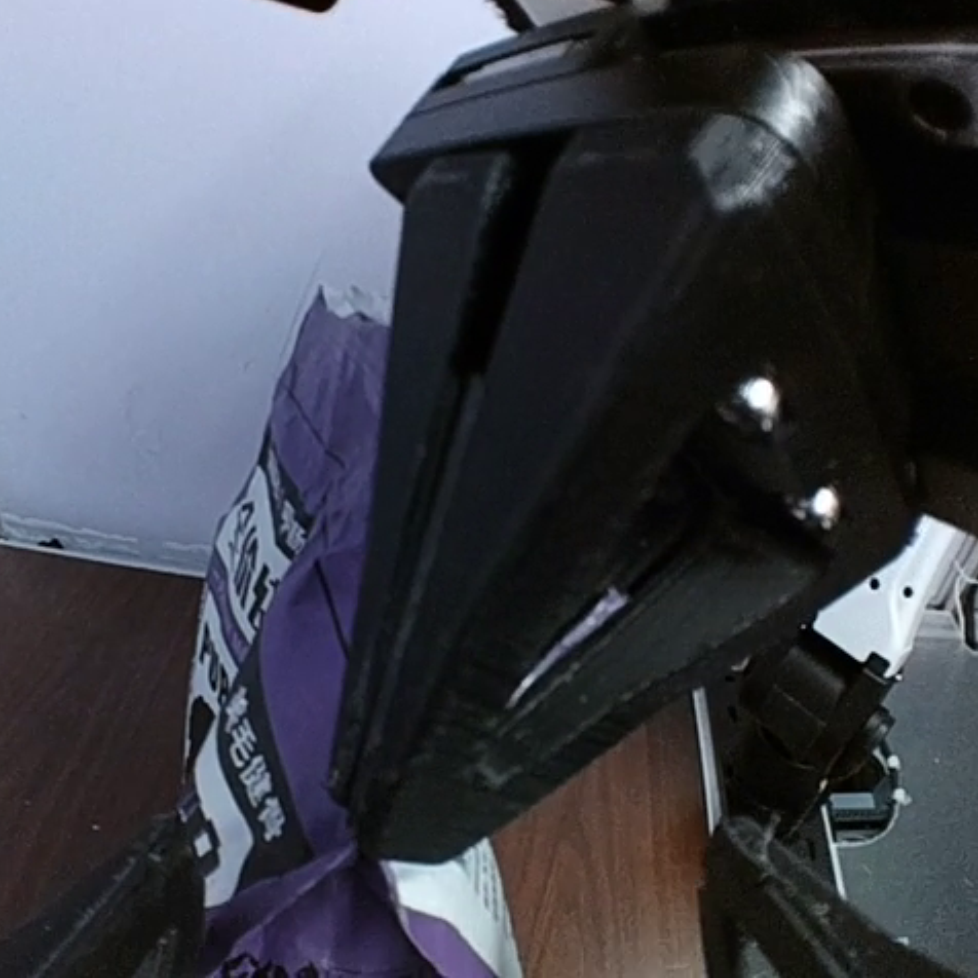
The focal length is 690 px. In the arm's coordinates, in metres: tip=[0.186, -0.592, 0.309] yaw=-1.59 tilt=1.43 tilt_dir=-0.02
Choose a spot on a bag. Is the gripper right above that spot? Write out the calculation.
Bag: at (296, 907)
Going straight down, the gripper lands at: (452, 862)
Offset right in the image ≈ -0.022 m
Offset up in the image ≈ -0.009 m
Image right, in the arm's axes = (cos(yaw), sin(yaw)) = (cos(-1.59), sin(-1.59)) = (-0.019, -1.000)
Image up, in the arm's axes = (-sin(yaw), cos(yaw)) = (1.000, -0.019)
Move = offset right × image right + offset up × image up = -0.022 × (-0.019, -1.000) + (-0.009) × (1.000, -0.019) = (-0.009, 0.022) m
Goal = tip + move = (0.186, -0.592) + (-0.009, 0.022) = (0.177, -0.570) m
Distance to move = √((-0.009)² + 0.022²) = 0.024 m
Lined up (within 0.02 m)? 0.024 ≥ 0.02, so no
